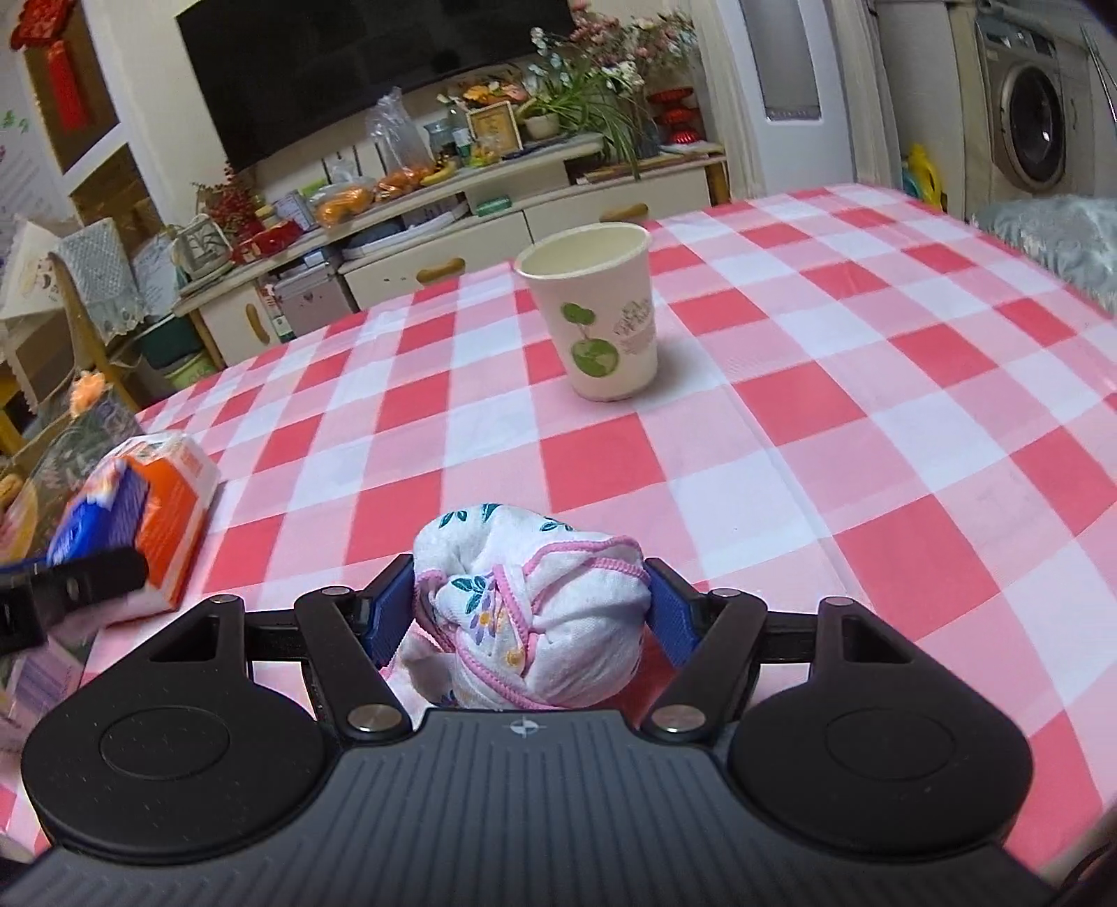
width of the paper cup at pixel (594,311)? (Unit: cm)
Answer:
~5.4 centimeters
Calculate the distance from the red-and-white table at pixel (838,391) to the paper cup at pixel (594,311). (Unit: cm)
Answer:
~12.3 centimeters
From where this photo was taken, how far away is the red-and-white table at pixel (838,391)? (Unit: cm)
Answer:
~21.4 centimeters
